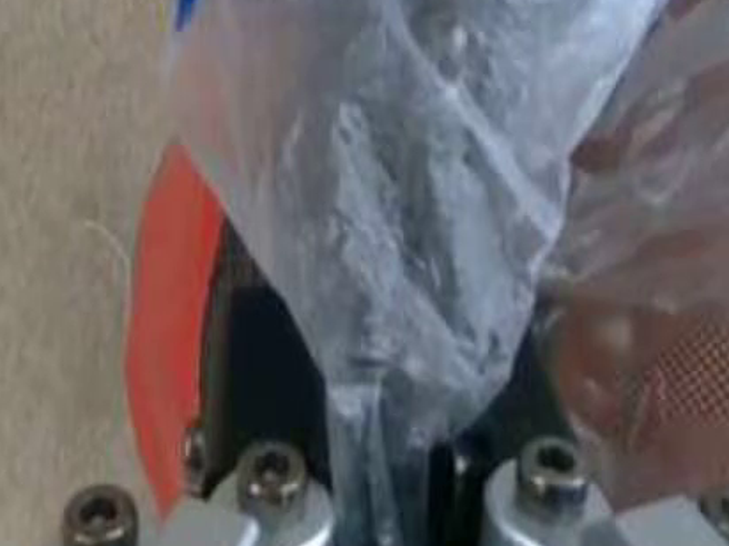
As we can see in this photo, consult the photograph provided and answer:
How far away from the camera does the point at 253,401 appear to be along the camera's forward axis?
106 millimetres

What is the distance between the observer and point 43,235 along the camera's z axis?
15.35 inches

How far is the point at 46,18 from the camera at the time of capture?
1.281 ft

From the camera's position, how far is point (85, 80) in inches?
15.61

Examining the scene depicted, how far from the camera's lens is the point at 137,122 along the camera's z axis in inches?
15.93

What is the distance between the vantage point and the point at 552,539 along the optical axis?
91 mm

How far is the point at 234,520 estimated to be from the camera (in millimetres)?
86

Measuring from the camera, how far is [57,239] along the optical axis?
39.2cm

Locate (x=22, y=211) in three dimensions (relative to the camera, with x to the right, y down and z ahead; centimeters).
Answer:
(-15.9, -2.2, 38.7)

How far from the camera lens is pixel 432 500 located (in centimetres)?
10.4
